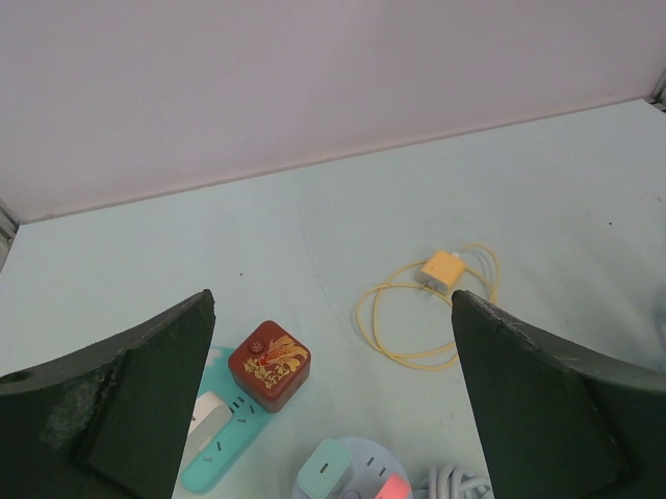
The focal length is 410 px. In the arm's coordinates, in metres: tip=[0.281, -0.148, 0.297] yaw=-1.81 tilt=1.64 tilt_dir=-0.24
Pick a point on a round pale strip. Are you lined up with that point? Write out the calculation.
Round pale strip: pixel (354, 473)
Spot straight below the gripper: (352, 477)
Error right in the picture: about 0.001 m
Error up in the picture: about 0.009 m
Picture right, in the arm's axes = (cos(yaw), sin(yaw)) = (cos(-1.81), sin(-1.81)) = (-0.237, -0.972)
Picture up, in the arm's axes = (-sin(yaw), cos(yaw)) = (0.972, -0.237)
Move = error right * picture right + error up * picture up = 0.001 * (-0.237, -0.972) + 0.009 * (0.972, -0.237) = (0.009, -0.003) m
Target = tip + move = (0.281, -0.148) + (0.009, -0.003) = (0.290, -0.151) m
Distance to move = sqrt(0.009^2 + (-0.003)^2) = 0.009 m
Lined up (within 0.02 m)? 0.009 < 0.02, so yes
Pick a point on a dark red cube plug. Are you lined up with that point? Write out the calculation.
Dark red cube plug: pixel (271, 365)
Spot straight below the gripper: (352, 477)
Error right in the picture: about -0.067 m
Error up in the picture: about 0.079 m
Picture right, in the arm's axes = (cos(yaw), sin(yaw)) = (cos(-1.81), sin(-1.81)) = (-0.237, -0.972)
Picture up, in the arm's axes = (-sin(yaw), cos(yaw)) = (0.972, -0.237)
Move = error right * picture right + error up * picture up = -0.067 * (-0.237, -0.972) + 0.079 * (0.972, -0.237) = (0.093, 0.046) m
Target = tip + move = (0.281, -0.148) + (0.093, 0.046) = (0.374, -0.102) m
Distance to move = sqrt(0.093^2 + 0.046^2) = 0.104 m
Lined up (within 0.02 m)? 0.104 >= 0.02, so no
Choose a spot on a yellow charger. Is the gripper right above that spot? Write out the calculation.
Yellow charger: pixel (441, 273)
Spot straight below the gripper: (352, 477)
Error right in the picture: about 0.110 m
Error up in the picture: about 0.222 m
Picture right, in the arm's axes = (cos(yaw), sin(yaw)) = (cos(-1.81), sin(-1.81)) = (-0.237, -0.972)
Picture up, in the arm's axes = (-sin(yaw), cos(yaw)) = (0.972, -0.237)
Move = error right * picture right + error up * picture up = 0.110 * (-0.237, -0.972) + 0.222 * (0.972, -0.237) = (0.190, -0.160) m
Target = tip + move = (0.281, -0.148) + (0.190, -0.160) = (0.471, -0.308) m
Distance to move = sqrt(0.190^2 + (-0.160)^2) = 0.248 m
Lined up (within 0.02 m)? 0.248 >= 0.02, so no
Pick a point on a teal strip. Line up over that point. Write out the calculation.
Teal strip: pixel (214, 457)
Spot straight below the gripper: (352, 477)
Error right in the picture: about -0.122 m
Error up in the picture: about 0.024 m
Picture right, in the arm's axes = (cos(yaw), sin(yaw)) = (cos(-1.81), sin(-1.81)) = (-0.237, -0.972)
Picture up, in the arm's axes = (-sin(yaw), cos(yaw)) = (0.972, -0.237)
Move = error right * picture right + error up * picture up = -0.122 * (-0.237, -0.972) + 0.024 * (0.972, -0.237) = (0.052, 0.113) m
Target = tip + move = (0.281, -0.148) + (0.052, 0.113) = (0.333, -0.035) m
Distance to move = sqrt(0.052^2 + 0.113^2) = 0.124 m
Already lined up (within 0.02 m)? 0.124 >= 0.02, so no
